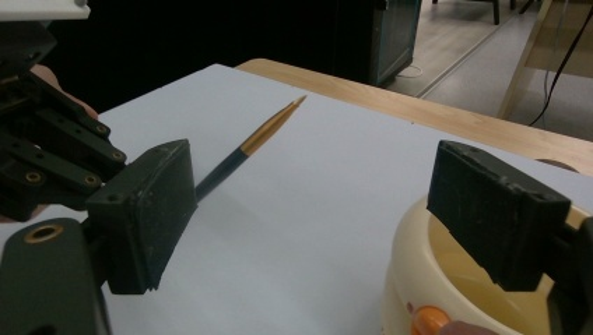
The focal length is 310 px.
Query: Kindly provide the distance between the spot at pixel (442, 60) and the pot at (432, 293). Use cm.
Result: approximately 238.0 cm
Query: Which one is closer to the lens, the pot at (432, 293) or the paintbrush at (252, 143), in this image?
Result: the pot
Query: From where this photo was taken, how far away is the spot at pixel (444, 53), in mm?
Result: approximately 2229 mm
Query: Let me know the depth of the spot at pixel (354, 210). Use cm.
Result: approximately 28.0 cm
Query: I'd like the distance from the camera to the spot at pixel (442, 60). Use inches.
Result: approximately 84.0 in
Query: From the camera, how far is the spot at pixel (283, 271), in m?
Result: approximately 0.238 m
